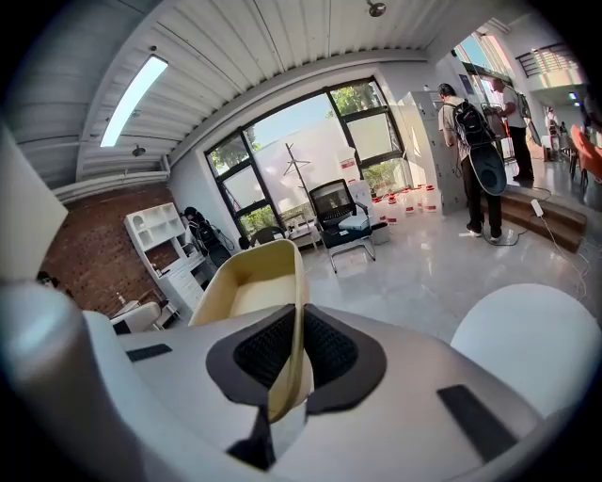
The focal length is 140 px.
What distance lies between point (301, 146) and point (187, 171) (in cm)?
221.7

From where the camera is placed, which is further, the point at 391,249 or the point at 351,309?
the point at 391,249

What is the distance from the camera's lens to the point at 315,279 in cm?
159.8

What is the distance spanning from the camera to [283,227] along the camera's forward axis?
261.5 centimetres

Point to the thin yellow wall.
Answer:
(299,325)

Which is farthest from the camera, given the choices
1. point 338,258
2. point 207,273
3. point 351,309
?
point 207,273

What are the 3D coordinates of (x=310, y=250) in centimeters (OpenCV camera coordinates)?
(11.2, 22.4, 232.7)

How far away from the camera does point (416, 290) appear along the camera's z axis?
36.31 inches

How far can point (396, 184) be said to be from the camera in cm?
217.9

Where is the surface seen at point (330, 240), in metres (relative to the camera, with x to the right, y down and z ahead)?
(0.261, 0.032, 1.379)

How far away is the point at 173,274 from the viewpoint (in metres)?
1.561

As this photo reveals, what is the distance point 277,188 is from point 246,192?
621 mm

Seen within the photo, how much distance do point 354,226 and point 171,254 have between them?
9.502ft

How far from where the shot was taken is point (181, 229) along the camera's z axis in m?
2.224

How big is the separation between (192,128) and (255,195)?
5.599 feet

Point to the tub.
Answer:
(247, 281)

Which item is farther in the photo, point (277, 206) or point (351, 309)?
point (277, 206)

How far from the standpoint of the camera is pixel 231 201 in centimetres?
263.9

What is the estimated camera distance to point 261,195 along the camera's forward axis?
252.8 cm
